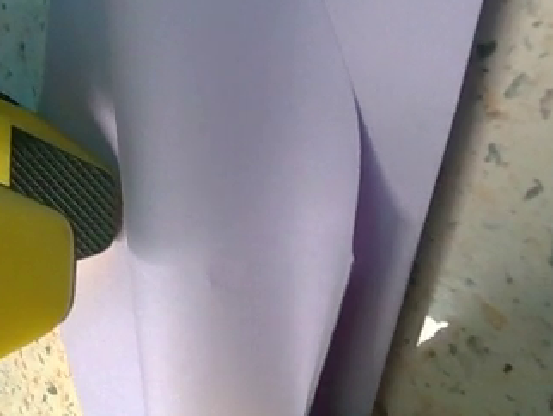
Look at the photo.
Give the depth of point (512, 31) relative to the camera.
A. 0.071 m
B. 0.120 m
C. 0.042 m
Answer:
A
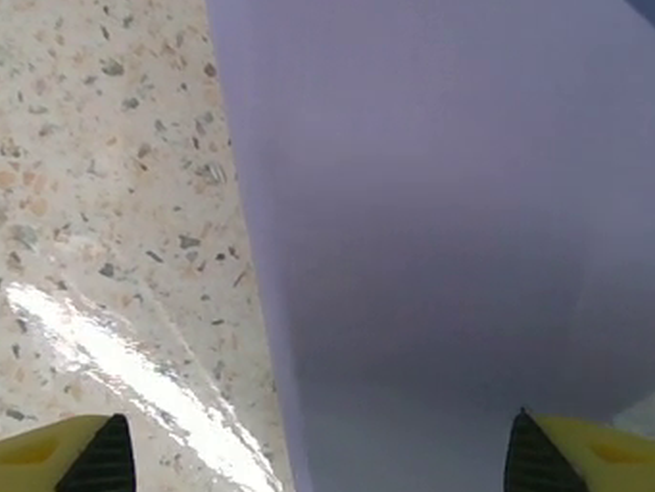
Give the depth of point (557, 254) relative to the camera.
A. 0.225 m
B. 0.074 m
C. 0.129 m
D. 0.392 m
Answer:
C
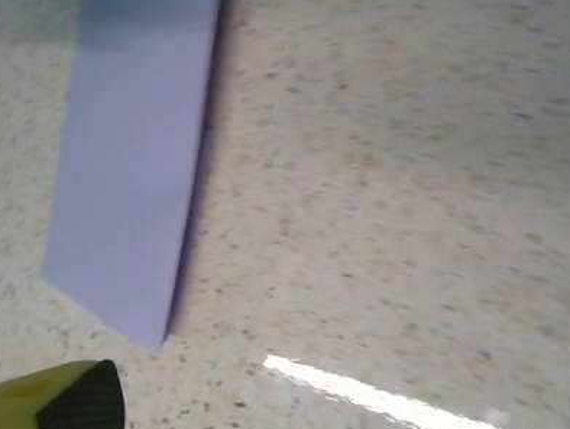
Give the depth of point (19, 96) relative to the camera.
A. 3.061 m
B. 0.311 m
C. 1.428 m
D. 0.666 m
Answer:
B
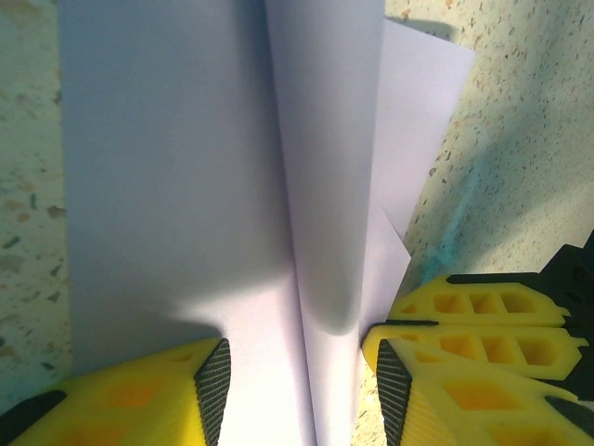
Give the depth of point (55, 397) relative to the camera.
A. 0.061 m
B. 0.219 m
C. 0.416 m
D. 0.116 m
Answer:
A
